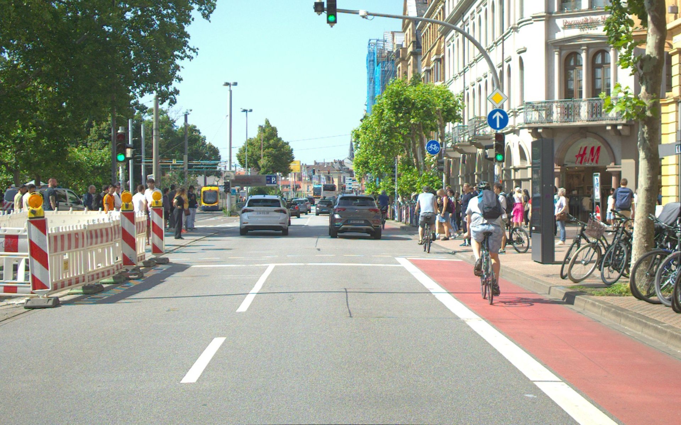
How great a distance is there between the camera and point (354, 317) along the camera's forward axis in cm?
1479

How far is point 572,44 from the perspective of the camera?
172ft

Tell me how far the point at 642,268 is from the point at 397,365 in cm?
807

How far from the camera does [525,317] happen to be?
595 inches

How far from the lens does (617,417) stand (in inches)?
333

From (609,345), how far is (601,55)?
4116cm

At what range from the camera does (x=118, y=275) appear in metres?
21.3

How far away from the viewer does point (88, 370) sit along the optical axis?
10587 mm

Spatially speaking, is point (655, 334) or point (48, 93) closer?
point (655, 334)

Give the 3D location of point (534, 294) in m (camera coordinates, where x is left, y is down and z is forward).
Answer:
(-3.04, 1.33, 18.81)

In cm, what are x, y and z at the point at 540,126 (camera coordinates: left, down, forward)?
(-868, -350, 5231)

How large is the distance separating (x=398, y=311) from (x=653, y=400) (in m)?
6.91

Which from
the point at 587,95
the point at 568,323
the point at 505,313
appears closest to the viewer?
the point at 568,323

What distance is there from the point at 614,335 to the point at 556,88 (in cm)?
4051

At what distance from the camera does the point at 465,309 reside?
16172 millimetres

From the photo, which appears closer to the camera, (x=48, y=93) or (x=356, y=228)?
(x=356, y=228)

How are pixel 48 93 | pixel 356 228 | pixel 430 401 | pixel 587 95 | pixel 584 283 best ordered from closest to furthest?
pixel 430 401, pixel 584 283, pixel 356 228, pixel 48 93, pixel 587 95

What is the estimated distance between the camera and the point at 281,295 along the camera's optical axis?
17880 mm

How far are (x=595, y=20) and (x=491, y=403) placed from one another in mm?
45343

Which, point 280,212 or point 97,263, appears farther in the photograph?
point 280,212

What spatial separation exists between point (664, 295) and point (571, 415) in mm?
8340

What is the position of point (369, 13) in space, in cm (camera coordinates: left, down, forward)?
(-85, -517, 3252)

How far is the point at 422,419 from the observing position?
26.8 ft
